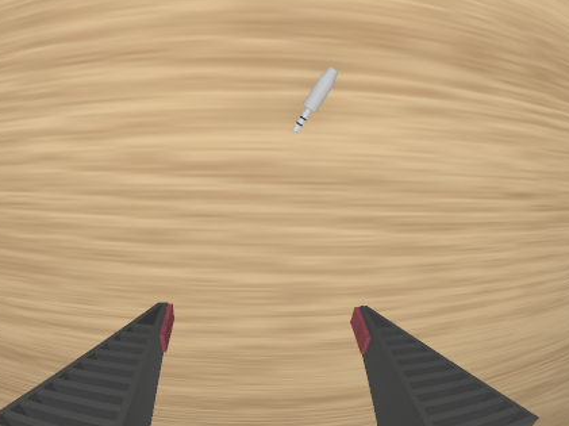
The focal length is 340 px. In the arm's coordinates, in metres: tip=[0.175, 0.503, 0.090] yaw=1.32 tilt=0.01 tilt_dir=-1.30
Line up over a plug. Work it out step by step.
Plug: at (316, 96)
Spot straight below the gripper: (258, 208)
Offset right in the picture ≈ 0.025 m
Offset up in the picture ≈ 0.063 m
Picture right, in the arm's axes = (cos(yaw), sin(yaw)) = (cos(1.32), sin(1.32)) = (0.248, 0.969)
Picture up, in the arm's axes = (-sin(yaw), cos(yaw)) = (-0.969, 0.248)
Move = offset right × picture right + offset up × picture up = 0.025 × (0.248, 0.969) + 0.063 × (-0.969, 0.248) = (-0.055, 0.040) m
Target = tip + move = (0.175, 0.503) + (-0.055, 0.040) = (0.120, 0.543) m
Length of the move = √((-0.055)² + 0.040²) = 0.068 m
Lined up already (within 0.02 m)? 0.068 ≥ 0.02, so no
